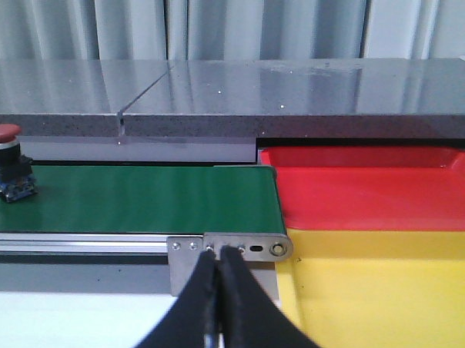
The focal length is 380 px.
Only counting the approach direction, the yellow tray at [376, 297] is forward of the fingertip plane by 19.8 centimetres.
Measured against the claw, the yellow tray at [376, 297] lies right.
